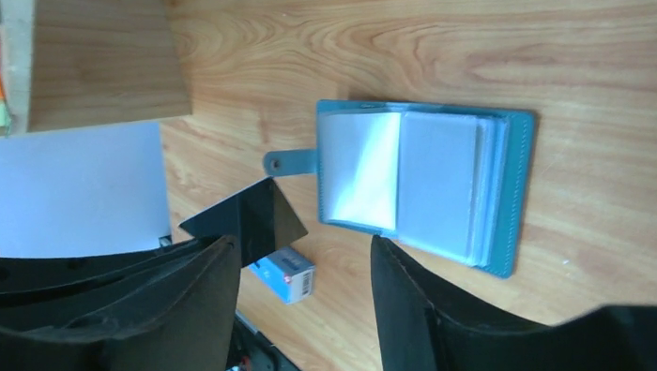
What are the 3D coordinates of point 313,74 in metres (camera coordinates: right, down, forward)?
(-0.013, -0.098, 0.358)

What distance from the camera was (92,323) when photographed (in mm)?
66

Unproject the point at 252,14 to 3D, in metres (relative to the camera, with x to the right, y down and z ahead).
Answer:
(-0.077, -0.173, 0.407)

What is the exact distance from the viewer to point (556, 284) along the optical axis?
23.9 centimetres

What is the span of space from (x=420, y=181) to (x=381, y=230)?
59 millimetres

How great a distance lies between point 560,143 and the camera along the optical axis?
0.731 ft

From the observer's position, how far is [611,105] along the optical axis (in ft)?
0.666

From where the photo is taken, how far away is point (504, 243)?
0.251 metres

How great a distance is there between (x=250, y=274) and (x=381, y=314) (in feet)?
1.418

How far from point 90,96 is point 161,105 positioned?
0.088 m

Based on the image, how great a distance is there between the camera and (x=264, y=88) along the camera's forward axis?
41.8cm

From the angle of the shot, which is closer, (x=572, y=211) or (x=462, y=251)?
(x=572, y=211)

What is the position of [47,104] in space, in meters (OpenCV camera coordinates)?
(-0.324, -0.094, 0.444)

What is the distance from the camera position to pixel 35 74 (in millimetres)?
439

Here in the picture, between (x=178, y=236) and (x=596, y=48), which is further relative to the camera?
(x=178, y=236)

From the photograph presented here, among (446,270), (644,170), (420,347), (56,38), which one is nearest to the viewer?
(420,347)

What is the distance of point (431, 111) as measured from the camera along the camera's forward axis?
26.7 centimetres

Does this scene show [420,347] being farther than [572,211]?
No

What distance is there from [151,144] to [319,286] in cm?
47.4

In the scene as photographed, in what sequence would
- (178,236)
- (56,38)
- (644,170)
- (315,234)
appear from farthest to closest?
1. (178,236)
2. (56,38)
3. (315,234)
4. (644,170)

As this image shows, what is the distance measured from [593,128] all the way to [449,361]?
19.2 centimetres

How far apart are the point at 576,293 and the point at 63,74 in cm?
54.3

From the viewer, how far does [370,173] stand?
304 mm
